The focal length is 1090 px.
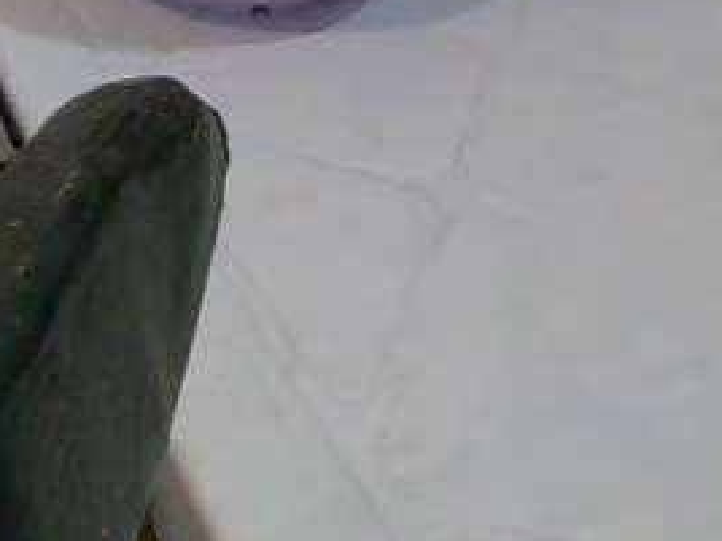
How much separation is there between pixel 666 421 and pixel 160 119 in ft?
0.59

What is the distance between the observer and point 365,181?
314 mm

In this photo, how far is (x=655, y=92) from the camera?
0.38 metres

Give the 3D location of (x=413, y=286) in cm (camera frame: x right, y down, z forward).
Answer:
(1.4, 0.3, 27.4)

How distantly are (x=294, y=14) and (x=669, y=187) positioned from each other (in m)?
0.16

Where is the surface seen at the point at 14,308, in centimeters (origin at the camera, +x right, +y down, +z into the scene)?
(-1.9, 0.2, 6.5)

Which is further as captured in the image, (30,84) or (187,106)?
(30,84)

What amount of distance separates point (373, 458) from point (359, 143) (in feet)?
0.42

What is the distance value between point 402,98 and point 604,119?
68 millimetres

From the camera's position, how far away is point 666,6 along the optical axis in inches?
17.64

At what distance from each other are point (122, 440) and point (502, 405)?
0.17 m

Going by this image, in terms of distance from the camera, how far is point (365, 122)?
0.34 metres

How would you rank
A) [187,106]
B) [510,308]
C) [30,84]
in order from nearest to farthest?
[187,106], [510,308], [30,84]

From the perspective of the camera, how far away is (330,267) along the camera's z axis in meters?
0.28

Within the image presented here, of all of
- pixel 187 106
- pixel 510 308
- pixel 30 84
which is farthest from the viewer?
pixel 30 84

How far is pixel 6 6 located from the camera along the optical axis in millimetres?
392

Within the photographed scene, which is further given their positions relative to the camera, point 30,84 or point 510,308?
point 30,84

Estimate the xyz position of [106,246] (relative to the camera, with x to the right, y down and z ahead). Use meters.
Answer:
(-0.016, -0.002, 0.073)

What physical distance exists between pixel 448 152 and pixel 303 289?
8.2 centimetres

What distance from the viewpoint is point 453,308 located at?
268 mm

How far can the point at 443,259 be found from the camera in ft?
0.93

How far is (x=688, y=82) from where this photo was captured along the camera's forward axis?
38.6cm
